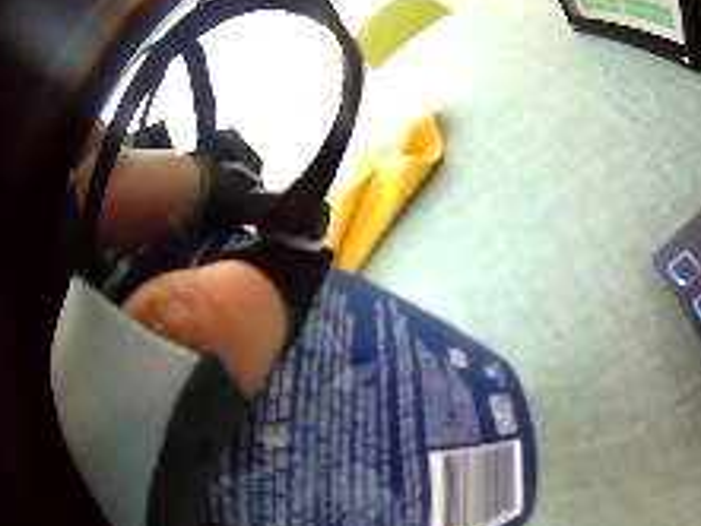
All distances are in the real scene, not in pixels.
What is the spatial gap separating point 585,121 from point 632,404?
179 mm

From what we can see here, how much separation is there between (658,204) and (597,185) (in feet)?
0.125

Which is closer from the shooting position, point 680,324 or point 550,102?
point 680,324

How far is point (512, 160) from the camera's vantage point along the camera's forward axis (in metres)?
0.156

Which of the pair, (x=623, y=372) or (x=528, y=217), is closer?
(x=623, y=372)

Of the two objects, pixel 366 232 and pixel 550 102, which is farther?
pixel 366 232

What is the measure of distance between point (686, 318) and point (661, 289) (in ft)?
0.065

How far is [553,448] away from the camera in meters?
0.079

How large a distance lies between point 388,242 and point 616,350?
0.224 m

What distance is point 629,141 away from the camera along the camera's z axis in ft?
0.257

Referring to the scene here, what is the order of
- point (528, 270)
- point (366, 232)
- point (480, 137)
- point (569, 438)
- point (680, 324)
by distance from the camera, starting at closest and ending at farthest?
1. point (680, 324)
2. point (569, 438)
3. point (528, 270)
4. point (480, 137)
5. point (366, 232)

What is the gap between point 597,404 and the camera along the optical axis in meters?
0.068

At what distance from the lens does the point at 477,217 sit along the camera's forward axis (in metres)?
0.170

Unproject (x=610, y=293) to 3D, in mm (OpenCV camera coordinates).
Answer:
(120, 11, 78)

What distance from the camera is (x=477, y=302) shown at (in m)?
0.150

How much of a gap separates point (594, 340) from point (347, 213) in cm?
26.5

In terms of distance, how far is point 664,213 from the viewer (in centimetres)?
5.7

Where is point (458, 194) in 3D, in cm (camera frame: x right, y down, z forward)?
(8.3, -5.8, 19.5)

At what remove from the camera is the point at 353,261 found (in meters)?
0.298

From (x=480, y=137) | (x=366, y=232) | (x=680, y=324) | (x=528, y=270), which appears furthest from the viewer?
(x=366, y=232)

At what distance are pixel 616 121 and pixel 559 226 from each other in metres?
0.089

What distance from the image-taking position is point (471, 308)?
0.501 feet

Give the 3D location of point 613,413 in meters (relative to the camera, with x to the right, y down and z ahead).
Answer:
(0.113, 0.070, 0.059)
